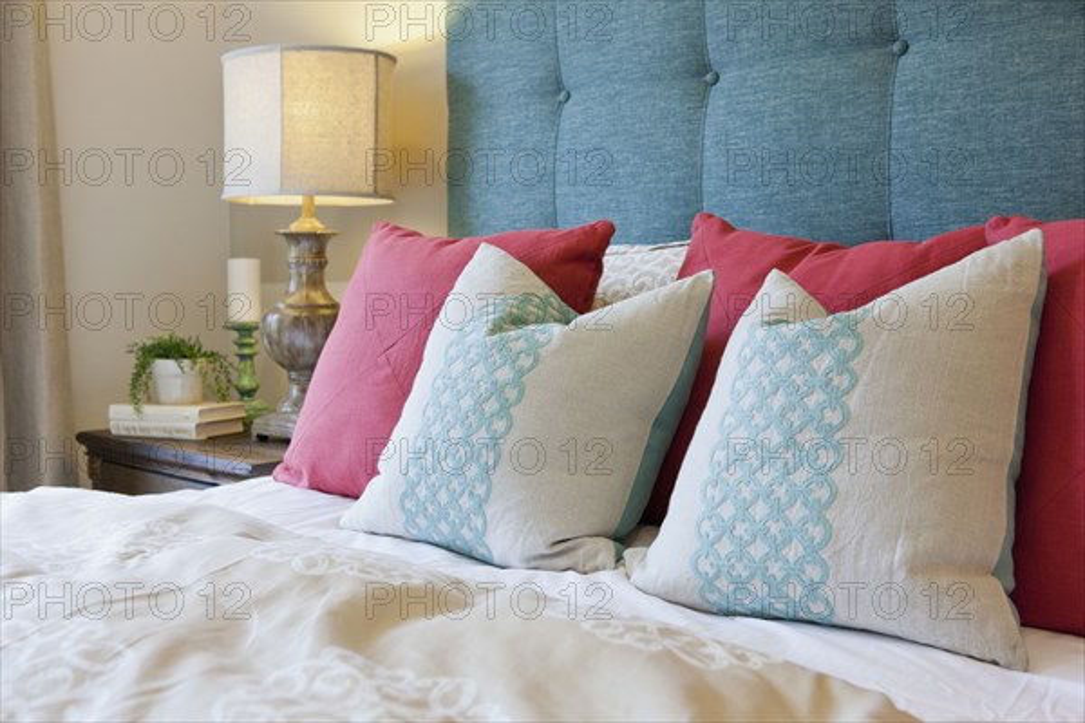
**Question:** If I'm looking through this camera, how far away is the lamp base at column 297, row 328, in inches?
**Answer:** 120.2 inches from the camera.

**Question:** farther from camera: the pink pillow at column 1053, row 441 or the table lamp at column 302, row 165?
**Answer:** It's the table lamp.

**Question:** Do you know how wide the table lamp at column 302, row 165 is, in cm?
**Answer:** 27.9 centimetres or so.

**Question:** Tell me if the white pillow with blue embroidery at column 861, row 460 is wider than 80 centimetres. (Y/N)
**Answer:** N.

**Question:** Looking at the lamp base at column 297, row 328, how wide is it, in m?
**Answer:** Just about 0.122 metres.

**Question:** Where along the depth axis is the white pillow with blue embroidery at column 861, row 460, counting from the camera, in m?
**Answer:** Roughly 1.882 metres from the viewpoint.

